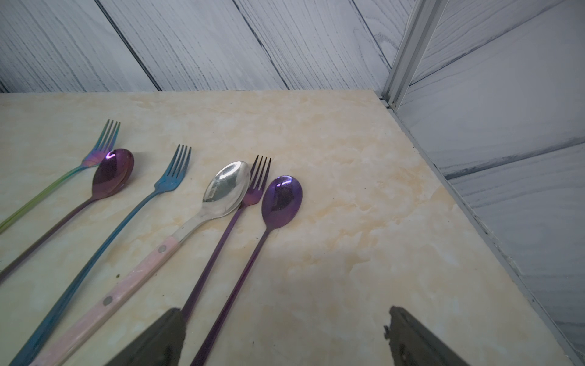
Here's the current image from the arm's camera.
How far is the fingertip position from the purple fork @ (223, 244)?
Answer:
107 mm
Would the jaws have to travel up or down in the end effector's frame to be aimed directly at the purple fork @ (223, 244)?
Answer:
down
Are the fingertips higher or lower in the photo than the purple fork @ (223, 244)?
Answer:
lower
